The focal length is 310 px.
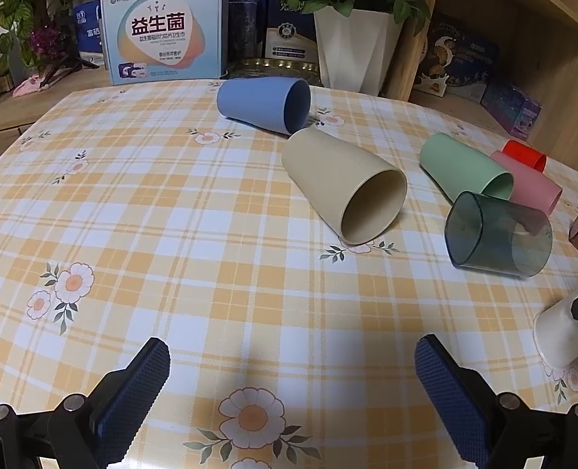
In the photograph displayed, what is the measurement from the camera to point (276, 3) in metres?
0.579

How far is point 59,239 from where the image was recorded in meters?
0.223

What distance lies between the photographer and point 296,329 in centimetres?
19.5

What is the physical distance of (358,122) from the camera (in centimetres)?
41.7

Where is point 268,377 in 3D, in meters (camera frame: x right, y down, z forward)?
(-0.013, 0.086, 0.171)

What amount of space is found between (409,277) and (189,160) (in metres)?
0.249

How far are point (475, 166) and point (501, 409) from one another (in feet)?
0.883

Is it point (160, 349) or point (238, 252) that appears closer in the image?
point (160, 349)

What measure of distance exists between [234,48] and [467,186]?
1.994ft

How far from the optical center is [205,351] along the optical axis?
178 millimetres

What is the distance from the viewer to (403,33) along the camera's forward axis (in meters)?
0.433

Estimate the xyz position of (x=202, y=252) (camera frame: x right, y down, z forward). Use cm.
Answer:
(-6.7, 1.4, 23.1)

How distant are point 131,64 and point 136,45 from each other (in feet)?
0.156

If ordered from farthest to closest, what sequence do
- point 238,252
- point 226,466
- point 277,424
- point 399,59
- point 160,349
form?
point 399,59 → point 238,252 → point 277,424 → point 226,466 → point 160,349

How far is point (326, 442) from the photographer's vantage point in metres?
0.145

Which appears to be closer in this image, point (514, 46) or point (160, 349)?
point (160, 349)

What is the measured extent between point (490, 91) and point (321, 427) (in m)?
0.915

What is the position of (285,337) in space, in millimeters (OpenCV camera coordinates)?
(-2, 66, 190)

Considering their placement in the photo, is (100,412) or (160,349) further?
(160,349)

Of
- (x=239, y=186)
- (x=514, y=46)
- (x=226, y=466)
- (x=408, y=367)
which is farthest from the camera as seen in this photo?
(x=514, y=46)

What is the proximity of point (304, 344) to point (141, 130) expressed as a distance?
0.339 meters

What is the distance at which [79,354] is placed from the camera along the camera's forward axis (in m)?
0.160

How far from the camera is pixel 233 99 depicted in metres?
0.343
